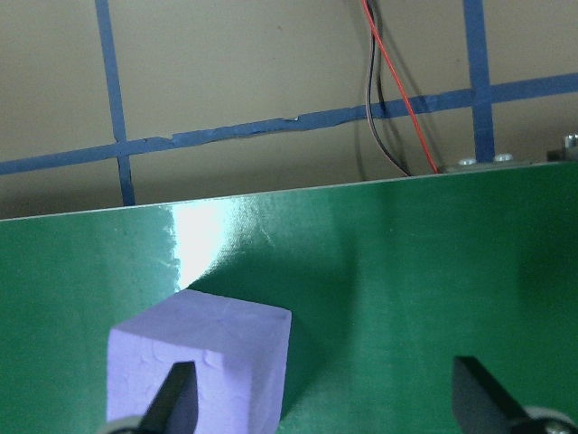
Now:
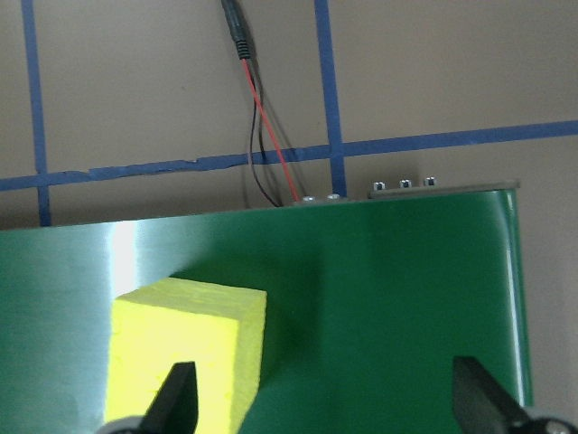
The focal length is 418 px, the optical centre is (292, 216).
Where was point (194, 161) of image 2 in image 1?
[295, 119]
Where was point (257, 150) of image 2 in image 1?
[375, 101]
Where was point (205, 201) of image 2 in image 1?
[310, 167]
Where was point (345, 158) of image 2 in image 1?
[493, 106]
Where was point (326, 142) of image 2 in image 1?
[467, 85]
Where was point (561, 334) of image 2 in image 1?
out of view
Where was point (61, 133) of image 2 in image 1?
[139, 93]
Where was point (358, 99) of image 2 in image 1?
[514, 25]
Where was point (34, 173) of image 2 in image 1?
[113, 141]
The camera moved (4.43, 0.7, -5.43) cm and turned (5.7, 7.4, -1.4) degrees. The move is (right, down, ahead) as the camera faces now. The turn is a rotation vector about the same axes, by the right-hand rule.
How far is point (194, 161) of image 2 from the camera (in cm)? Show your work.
Match in image 1: (295, 119)
Lens distortion: small
Corrected for the turn = (295, 119) rotated by (-5.7, -7.4, 1.4) degrees = (243, 161)
Shift in x = 243 - 194 = 49 px
Pixels from centre = 243 - 292 = -49 px
Depth = (focal length · move right - pixels from centre · move ahead) / shift = (418 · 4.43 - (-49) · (-5.43)) / 49 = (1851.74 - 266.07) / 49 = 1585.67 / 49 = 32.4 cm
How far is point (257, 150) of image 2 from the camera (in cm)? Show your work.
Match in image 1: (375, 101)
Lens distortion: small
Corrected for the turn = (375, 101) rotated by (-5.7, -7.4, 1.4) degrees = (321, 148)
Shift in x = 321 - 257 = 64 px
Pixels from centre = 321 - 292 = 29 px
Depth = (focal length · move right - pixels from centre · move ahead) / shift = (418 · 4.43 - 29 · (-5.43)) / 64 = (1851.74 - (-157.47)) / 64 = 2009.21 / 64 = 31.4 cm
